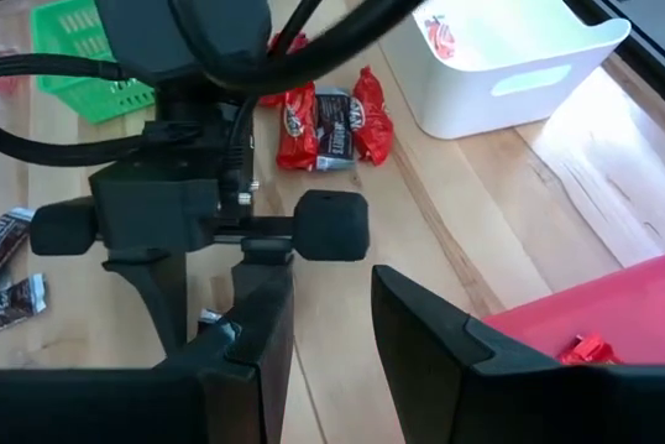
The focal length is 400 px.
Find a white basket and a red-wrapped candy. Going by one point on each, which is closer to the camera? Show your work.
White basket: at (487, 73), depth ≈ 26.0 cm
Red-wrapped candy: at (372, 124), depth ≈ 31.9 cm
Depths: 26.0 < 31.9
Closer to the camera: white basket
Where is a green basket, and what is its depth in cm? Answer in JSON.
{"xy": [67, 30], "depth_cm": 37.4}
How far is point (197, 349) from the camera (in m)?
0.063
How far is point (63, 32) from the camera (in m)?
0.372
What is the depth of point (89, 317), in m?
0.278
